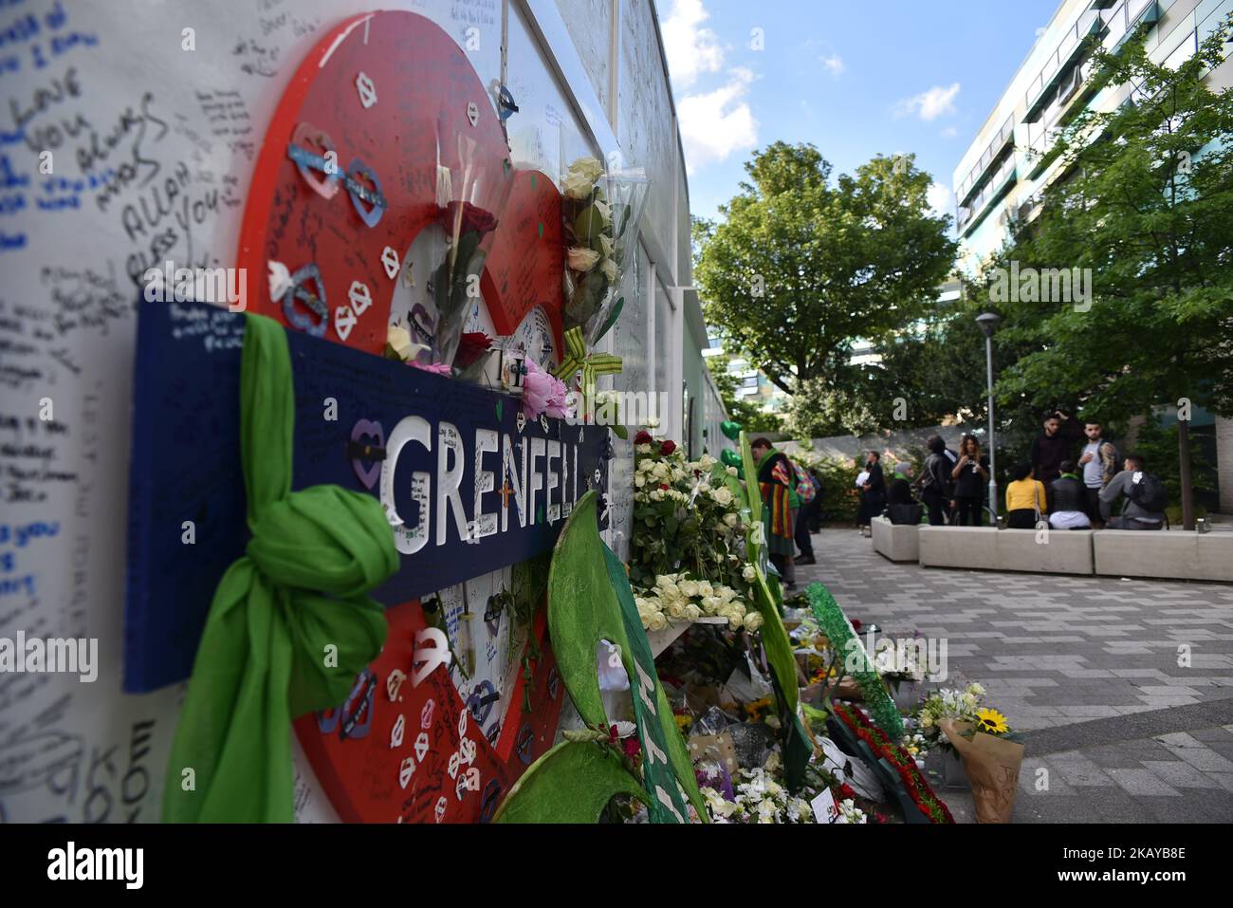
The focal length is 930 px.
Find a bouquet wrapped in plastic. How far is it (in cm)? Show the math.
Location: (463, 239)
Endpoints: (443, 370), (472, 140)
Span in pixels = sqrt((472 - 443)^2 + (370 - 140)^2) = 232 px
Real span: about 39.7 cm
Distance = focal length * real span / span in pixels = 930 * 39.7 / 232 = 159.1 cm
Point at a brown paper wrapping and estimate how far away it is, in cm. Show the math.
Location: (987, 769)
Endpoints: (965, 722), (1009, 822)
Span in pixels = sqrt((1009 - 965)^2 + (822 - 722)^2) = 109 px
Real span: about 34.7 cm
Distance = focal length * real span / span in pixels = 930 * 34.7 / 109 = 296.1 cm
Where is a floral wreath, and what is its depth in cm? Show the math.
Location: (866, 666)
Endpoints: (812, 583), (901, 739)
Span in pixels = sqrt((901 - 812)^2 + (739 - 583)^2) = 180 px
Real span: about 61.7 cm
Distance = focal length * real span / span in pixels = 930 * 61.7 / 180 = 318.8 cm
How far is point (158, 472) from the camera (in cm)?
107.2
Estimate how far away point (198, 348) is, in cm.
110.4
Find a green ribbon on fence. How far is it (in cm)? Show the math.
Location: (278, 615)
Endpoints: (241, 822), (282, 329)
Span in pixels = sqrt((282 - 241)^2 + (822 - 329)^2) = 495 px
Real span: about 59.8 cm
Distance = focal length * real span / span in pixels = 930 * 59.8 / 495 = 112.4 cm
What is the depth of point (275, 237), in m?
1.208
